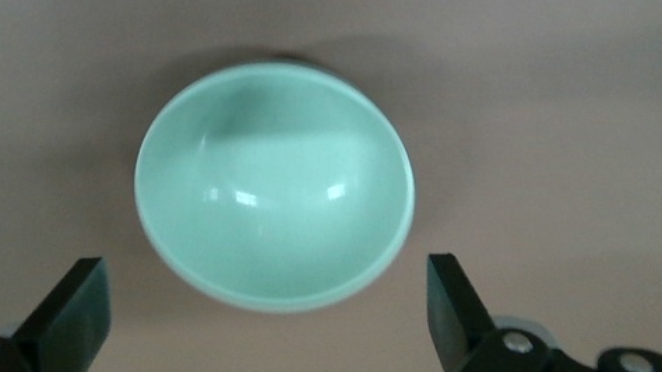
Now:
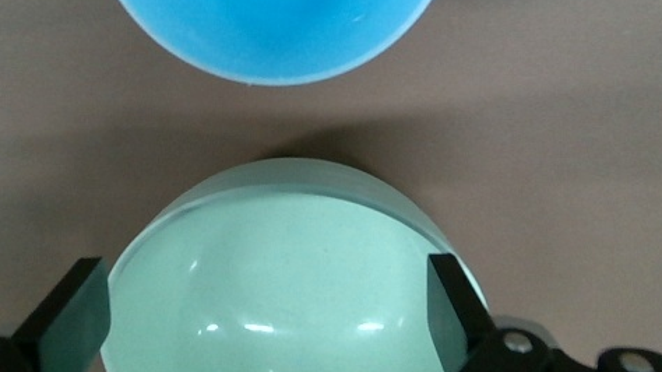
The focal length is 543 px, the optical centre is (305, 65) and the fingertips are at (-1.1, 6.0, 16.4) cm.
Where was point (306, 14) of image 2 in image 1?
out of view
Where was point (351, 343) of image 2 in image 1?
[322, 204]
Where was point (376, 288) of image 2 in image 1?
[337, 158]
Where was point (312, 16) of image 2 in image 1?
out of view
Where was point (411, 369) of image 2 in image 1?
[366, 229]
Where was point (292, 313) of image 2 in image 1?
[275, 181]
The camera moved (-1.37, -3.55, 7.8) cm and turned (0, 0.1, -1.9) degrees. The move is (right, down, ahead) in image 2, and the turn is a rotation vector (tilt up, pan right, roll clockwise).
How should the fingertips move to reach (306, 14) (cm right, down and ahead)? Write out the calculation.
In image 1: out of view, so can't triangulate
Depth by eye ~ 16.7 cm
Right of the camera = (x - centre x) * depth / focal length = (306 - 305) * 16.7 / 543 = 0.0 cm
Down from the camera = (y - centre y) * depth / focal length = (14 - 65) * 16.7 / 543 = -1.6 cm
From the fingertips = (right, down, depth) - fingertips = (0.0, -1.6, 16.7) - (-1.1, 6.0, 16.4) = (1.1, -7.6, 0.3) cm
Between the fingers? no
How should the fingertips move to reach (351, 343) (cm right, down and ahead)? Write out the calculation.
In image 1: (322, 204)
Lens distortion: small
Without the rotation = (322, 204) rotated by (0, -0.1, 1.9) degrees = (316, 204)
Parallax in y = 204 - 343 = -139 px
Pixels from centre = 204 - 65 = 139 px
Depth = (focal length * move down - pixels from centre * move ahead) / parallax = (543 * (-3.55) - 139 * 7.8) / (-139) = (-1927.65 - 1084.2) / (-139) = -3011.85 / (-139) = 21.7 cm
Right of the camera = (x - centre x) * depth / focal length = (351 - 305) * 21.7 / 543 = 1.8 cm
Down from the camera = (y - centre y) * depth / focal length = (343 - 65) * 21.7 / 543 = 11.1 cm
From the fingertips = (right, down, depth) - fingertips = (1.8, 11.1, 21.7) - (-1.1, 6.0, 16.4) = (2.9, 5.1, 5.3) cm
Between the fingers? no
